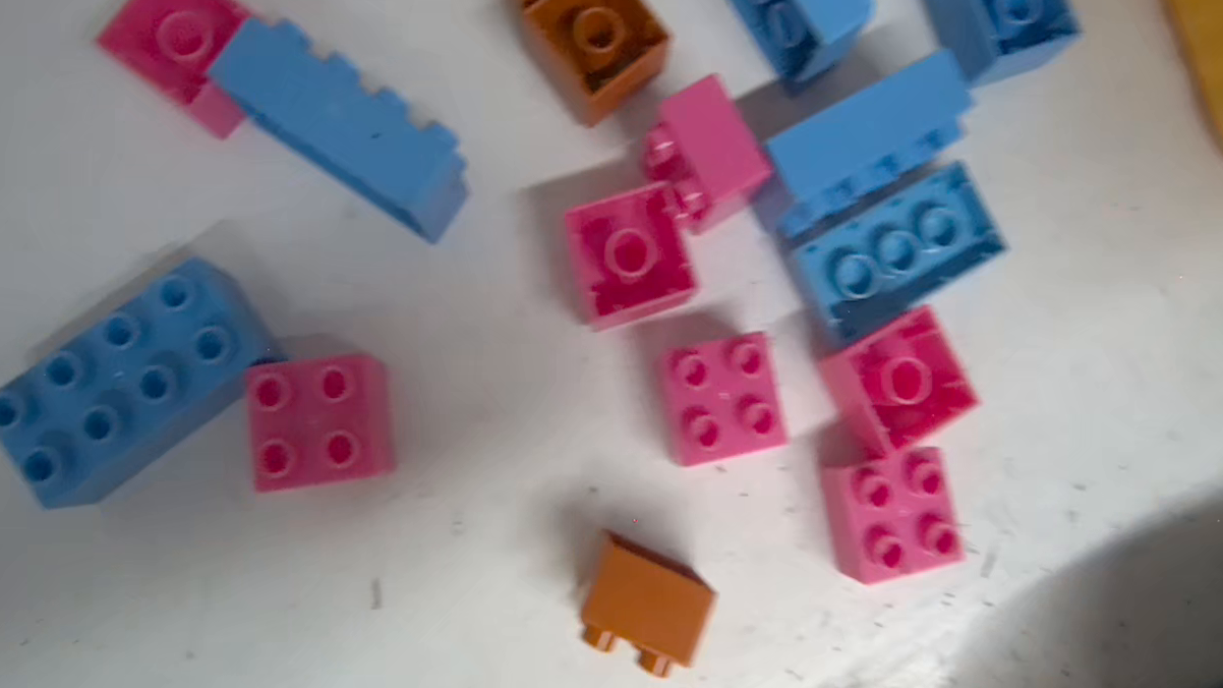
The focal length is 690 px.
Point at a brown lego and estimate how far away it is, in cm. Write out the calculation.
Position in the image: (647, 604)
Opposite edges: (590, 583), (703, 636)
Size in the image = √((703 - 590)² + (636 - 583)²) = 125 px
Actual size ≈ 3.2 cm
Distance = focal length × actual size / size in the image = 690 × 3.2 / 125 = 17.7 cm
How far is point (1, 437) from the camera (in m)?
0.174
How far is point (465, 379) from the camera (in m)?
0.208
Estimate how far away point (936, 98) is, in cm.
20.1
